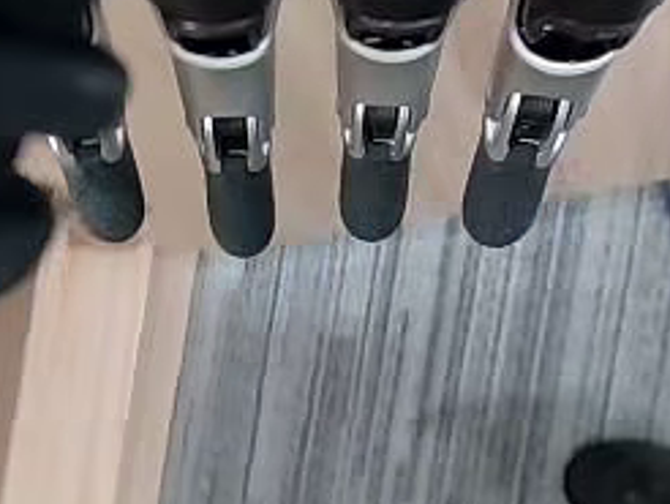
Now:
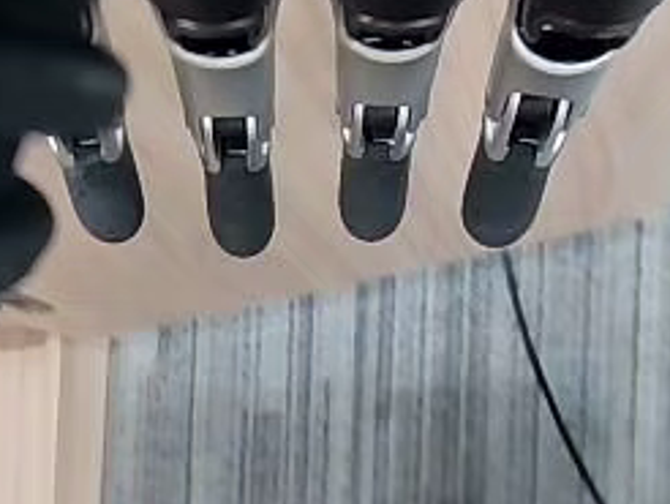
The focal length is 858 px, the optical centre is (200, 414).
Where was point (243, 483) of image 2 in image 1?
[311, 403]
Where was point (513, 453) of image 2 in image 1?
[583, 397]
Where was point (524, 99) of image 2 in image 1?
on the gripper
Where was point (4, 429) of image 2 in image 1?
[89, 326]
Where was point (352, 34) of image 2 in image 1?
on the gripper
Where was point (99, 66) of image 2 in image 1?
on the gripper
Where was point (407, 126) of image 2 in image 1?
on the gripper
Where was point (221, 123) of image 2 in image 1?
on the gripper
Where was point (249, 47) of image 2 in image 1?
on the gripper
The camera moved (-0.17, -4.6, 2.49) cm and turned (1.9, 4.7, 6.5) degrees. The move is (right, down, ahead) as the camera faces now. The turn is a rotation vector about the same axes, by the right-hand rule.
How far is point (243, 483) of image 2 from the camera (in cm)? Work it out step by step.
Same point in image 1: (311, 403)
Lens distortion: small
Without the rotation = (311, 403) rotated by (-1.9, -4.7, -6.5) degrees = (240, 423)
Shift in y = 423 - 483 = -60 px
Pixels from centre = 423 - 414 = 9 px
Depth = (focal length * move down - pixels from centre * move ahead) / shift = (858 * (-4.6) - 9 * 2.49) / (-60) = (-3946.8 - 22.41) / (-60) = -3969.21 / (-60) = 66.2 cm
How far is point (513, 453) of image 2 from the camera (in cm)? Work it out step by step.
Same point in image 1: (583, 397)
Lens distortion: small
Without the rotation = (583, 397) rotated by (-1.9, -4.7, -6.5) degrees = (499, 388)
Shift in y = 388 - 453 = -65 px
Pixels from centre = 388 - 414 = -26 px
Depth = (focal length * move down - pixels from centre * move ahead) / shift = (858 * (-4.6) - (-26) * 2.49) / (-65) = (-3946.8 - (-64.74)) / (-65) = -3882.06 / (-65) = 59.7 cm
